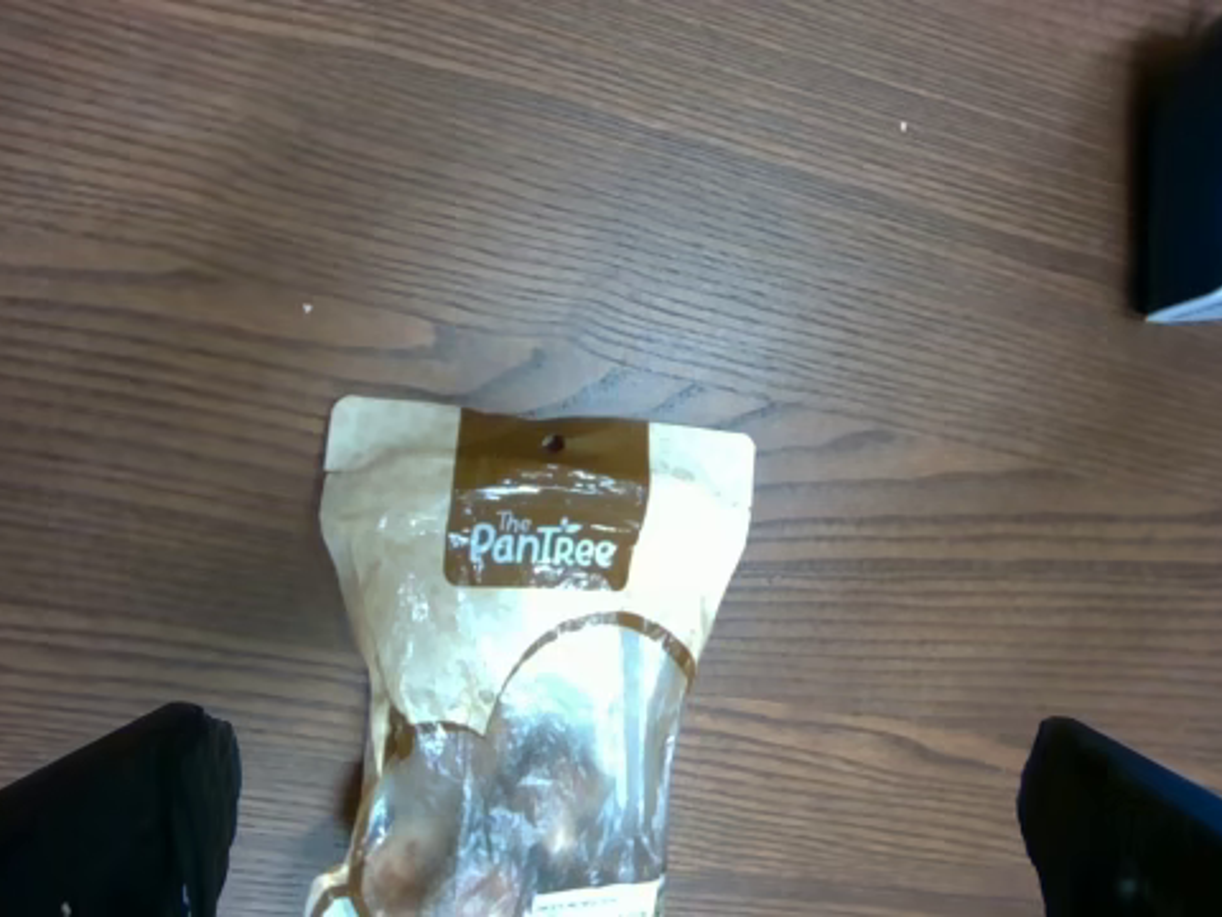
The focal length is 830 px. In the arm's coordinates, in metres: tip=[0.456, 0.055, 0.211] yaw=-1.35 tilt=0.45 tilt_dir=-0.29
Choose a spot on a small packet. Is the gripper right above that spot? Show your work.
Small packet: pixel (535, 536)
Where the gripper would land: (488, 522)
Error right in the picture ≈ 0.017 m
Error up in the picture ≈ -0.005 m
Picture right, in the arm's axes = (cos(yaw), sin(yaw)) = (cos(-1.35), sin(-1.35)) = (0.219, -0.976)
Picture up, in the arm's axes = (-sin(yaw), cos(yaw)) = (0.976, 0.219)
Move = error right · picture right + error up · picture up = 0.017 · (0.219, -0.976) + (-0.005) · (0.976, 0.219) = (-0.001, -0.018) m
New position = tip + move = (0.456, 0.055) + (-0.001, -0.018) = (0.455, 0.037) m
Length of the move = √((-0.001)² + (-0.018)²) = 0.018 m
Lined up (within 0.02 m)? 0.018 < 0.02, so yes
